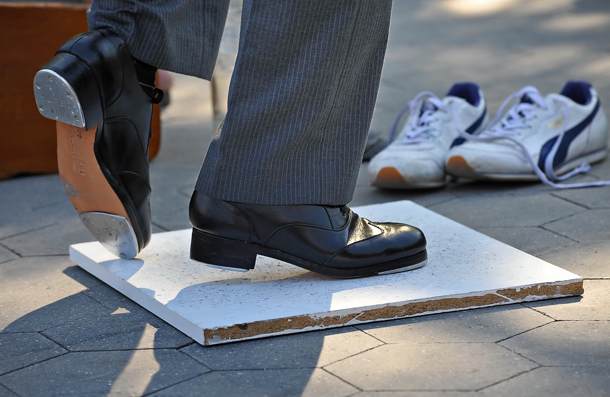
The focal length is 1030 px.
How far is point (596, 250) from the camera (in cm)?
143.3
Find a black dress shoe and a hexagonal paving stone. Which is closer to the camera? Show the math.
Black dress shoe: pixel (300, 239), depth ~ 127.6 cm
Hexagonal paving stone: pixel (430, 367), depth ~ 112.5 cm
Compare the depths: 112.5 < 127.6
Closer to the camera: hexagonal paving stone
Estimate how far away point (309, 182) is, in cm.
125.9
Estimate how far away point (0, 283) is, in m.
1.397
